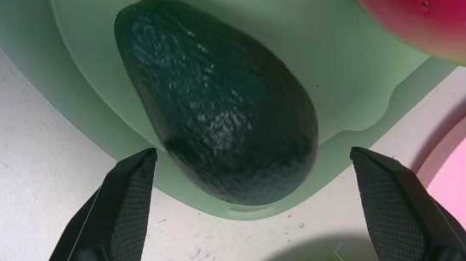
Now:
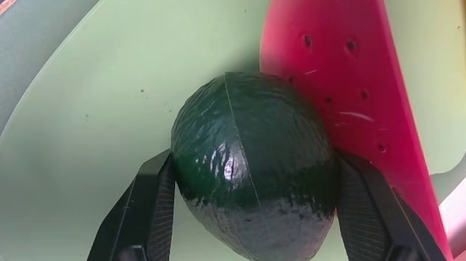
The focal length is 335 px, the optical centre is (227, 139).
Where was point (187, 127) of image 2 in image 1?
moved
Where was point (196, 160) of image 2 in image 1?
moved
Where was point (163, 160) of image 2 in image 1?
on the gripper
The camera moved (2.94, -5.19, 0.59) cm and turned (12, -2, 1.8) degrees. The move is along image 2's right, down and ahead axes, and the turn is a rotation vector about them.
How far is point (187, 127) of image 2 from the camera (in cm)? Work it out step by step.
Same point in image 1: it moved, so can't triangulate
Depth: about 10.8 cm
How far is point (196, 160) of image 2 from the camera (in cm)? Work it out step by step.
Same point in image 1: it moved, so can't triangulate
Depth: about 10.5 cm
